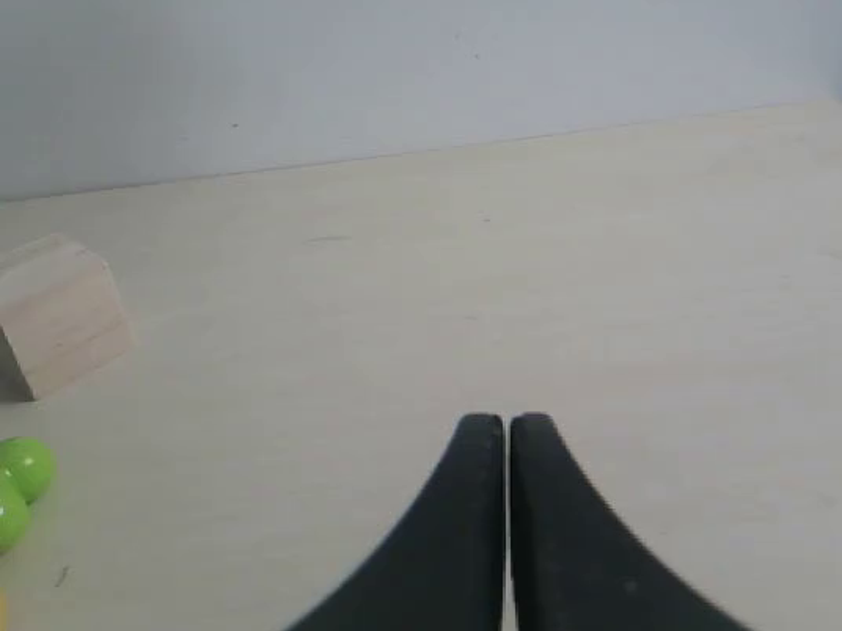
- Would you need to slide right to line up with the wooden cube at pixel (58, 316)? (yes/no)
- No.
- Distance from the jaw tips to the wooden cube at pixel (58, 316) along the approach axis, in cm? Say it as you would aloud.
- Twenty-nine centimetres.
